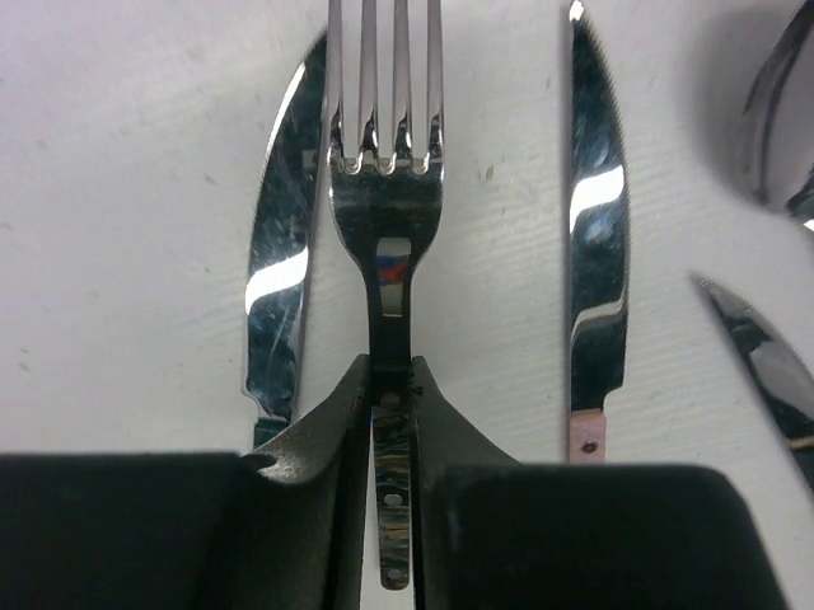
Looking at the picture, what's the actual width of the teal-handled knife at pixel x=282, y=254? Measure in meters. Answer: Roughly 0.017m
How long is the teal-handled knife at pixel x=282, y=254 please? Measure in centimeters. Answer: Roughly 10.8cm
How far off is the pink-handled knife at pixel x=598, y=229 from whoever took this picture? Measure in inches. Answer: Roughly 5.5in
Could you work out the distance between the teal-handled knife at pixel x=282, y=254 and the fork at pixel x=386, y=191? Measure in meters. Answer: Roughly 0.038m
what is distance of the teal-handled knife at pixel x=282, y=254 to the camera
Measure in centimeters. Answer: Roughly 14.5cm
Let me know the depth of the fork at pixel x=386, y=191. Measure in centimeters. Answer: Roughly 12.8cm
